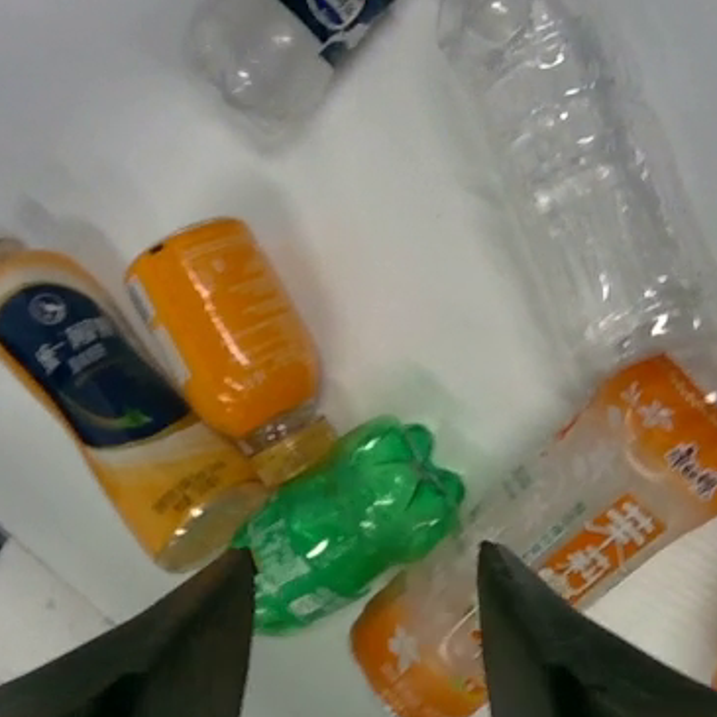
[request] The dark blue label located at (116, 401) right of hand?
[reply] No
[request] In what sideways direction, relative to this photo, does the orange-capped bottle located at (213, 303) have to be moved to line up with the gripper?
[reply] Right
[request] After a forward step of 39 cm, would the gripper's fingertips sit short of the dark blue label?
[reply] No
